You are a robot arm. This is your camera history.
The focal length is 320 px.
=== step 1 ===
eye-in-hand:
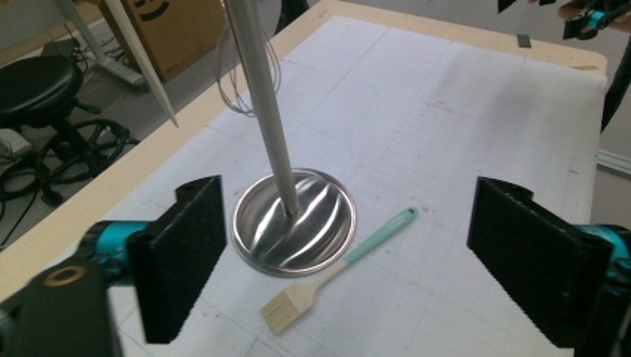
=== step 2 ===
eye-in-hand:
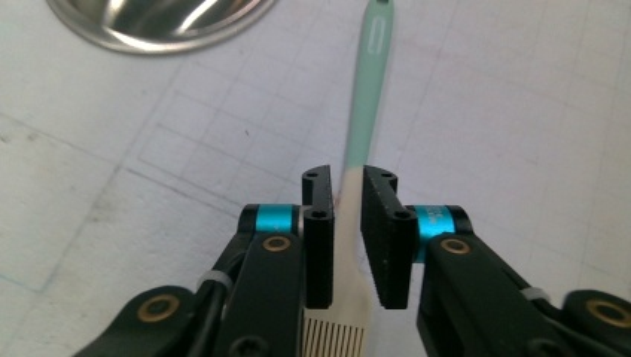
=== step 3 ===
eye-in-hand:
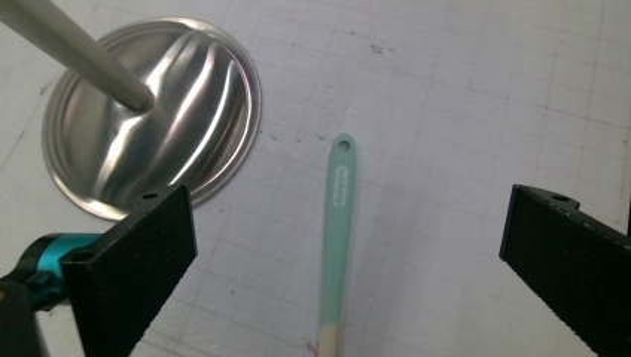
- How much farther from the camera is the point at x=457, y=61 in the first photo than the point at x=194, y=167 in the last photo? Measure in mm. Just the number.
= 361
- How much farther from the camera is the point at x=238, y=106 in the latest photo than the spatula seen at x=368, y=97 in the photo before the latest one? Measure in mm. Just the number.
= 39
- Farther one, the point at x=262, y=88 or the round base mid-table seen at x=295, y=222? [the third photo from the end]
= round base mid-table seen at x=295, y=222
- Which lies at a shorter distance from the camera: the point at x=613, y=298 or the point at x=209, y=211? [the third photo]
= point at x=613, y=298
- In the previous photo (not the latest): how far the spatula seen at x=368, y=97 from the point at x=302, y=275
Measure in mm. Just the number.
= 126
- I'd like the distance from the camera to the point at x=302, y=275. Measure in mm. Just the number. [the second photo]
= 62
